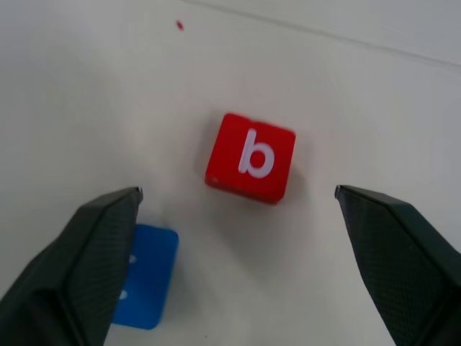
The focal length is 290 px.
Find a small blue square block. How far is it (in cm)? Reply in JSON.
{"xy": [154, 249], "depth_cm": 9.8}
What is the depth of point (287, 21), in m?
0.169
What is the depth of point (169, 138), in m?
0.128
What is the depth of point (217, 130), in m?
0.132
